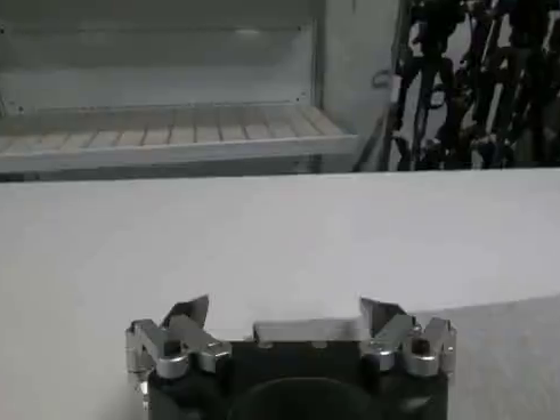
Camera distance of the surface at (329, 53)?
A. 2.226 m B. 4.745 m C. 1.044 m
C
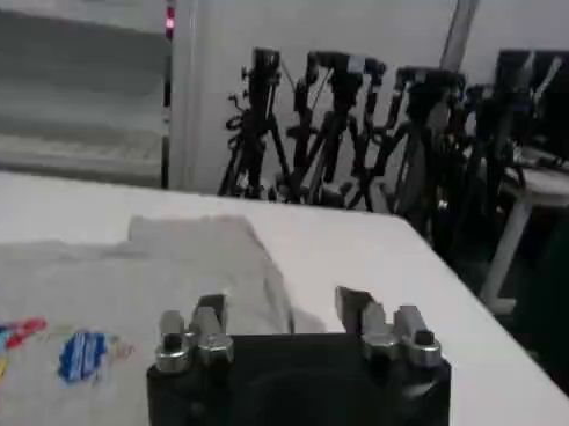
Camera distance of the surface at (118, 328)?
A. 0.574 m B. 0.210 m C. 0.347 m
C
